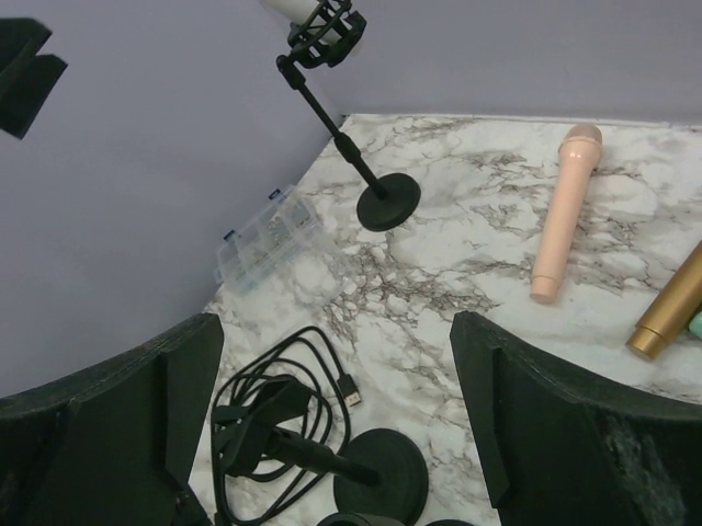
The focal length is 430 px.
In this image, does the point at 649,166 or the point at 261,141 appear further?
the point at 261,141

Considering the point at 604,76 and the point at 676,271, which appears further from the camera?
the point at 604,76

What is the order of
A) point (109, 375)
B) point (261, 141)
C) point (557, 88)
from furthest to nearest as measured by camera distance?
point (261, 141) → point (557, 88) → point (109, 375)

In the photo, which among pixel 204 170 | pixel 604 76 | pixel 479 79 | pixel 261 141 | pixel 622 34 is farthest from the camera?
pixel 261 141

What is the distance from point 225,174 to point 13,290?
1.268ft

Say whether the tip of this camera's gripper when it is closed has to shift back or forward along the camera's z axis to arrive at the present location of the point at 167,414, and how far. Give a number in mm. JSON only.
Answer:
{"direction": "back", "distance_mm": 45}

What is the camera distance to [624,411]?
61 mm

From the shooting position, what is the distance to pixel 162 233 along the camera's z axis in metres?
0.773

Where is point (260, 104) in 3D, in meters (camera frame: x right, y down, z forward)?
(-0.180, -0.311, 0.829)

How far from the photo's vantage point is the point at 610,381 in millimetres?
84

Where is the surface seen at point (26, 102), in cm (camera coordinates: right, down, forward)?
(-28.1, -14.0, 36.5)

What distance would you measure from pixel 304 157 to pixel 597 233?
0.614 metres

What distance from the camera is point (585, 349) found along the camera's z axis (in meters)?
0.427

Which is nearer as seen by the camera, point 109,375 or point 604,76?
point 109,375

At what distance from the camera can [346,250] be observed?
694mm

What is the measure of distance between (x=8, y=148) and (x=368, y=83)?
1.925ft

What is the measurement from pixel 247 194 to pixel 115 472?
81.5 cm

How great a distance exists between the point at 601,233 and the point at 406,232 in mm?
259

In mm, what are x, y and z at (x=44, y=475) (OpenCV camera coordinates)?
(-46, 31, 63)

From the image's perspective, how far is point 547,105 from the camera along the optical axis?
2.001 feet

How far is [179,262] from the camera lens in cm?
80.5

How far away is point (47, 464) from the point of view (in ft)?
0.210

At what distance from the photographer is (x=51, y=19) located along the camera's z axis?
1.962ft

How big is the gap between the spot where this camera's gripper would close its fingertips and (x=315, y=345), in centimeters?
48.0

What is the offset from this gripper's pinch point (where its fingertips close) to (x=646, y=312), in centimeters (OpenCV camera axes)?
(27.6, 2.4, 24.4)

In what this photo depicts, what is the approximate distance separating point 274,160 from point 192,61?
231 millimetres

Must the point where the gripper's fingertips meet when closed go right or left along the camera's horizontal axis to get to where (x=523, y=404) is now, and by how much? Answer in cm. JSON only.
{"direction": "right", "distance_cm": 4.1}
